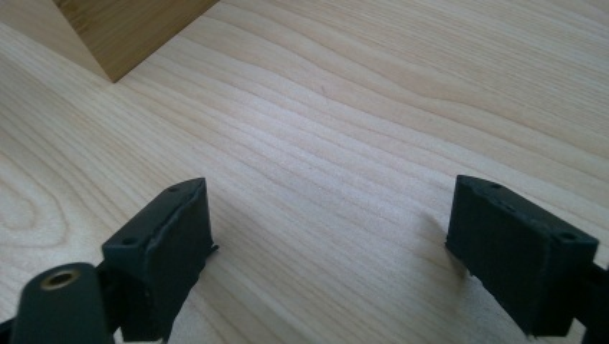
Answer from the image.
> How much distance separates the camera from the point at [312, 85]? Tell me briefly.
Estimated at 13.5 cm.
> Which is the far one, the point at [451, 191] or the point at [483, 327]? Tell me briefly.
Farther: the point at [451, 191]
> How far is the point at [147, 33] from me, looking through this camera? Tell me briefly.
Maybe 13.7 cm.
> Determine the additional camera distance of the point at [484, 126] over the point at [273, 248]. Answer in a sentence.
Depth difference is 2.4 cm.
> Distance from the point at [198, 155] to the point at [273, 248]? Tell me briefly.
4.6 cm
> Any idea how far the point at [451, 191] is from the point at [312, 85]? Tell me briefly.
Straight line: 7.0 cm.
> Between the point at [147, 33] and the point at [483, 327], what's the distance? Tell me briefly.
16.8 cm
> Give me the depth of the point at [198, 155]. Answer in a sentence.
It's 11.7 cm away.
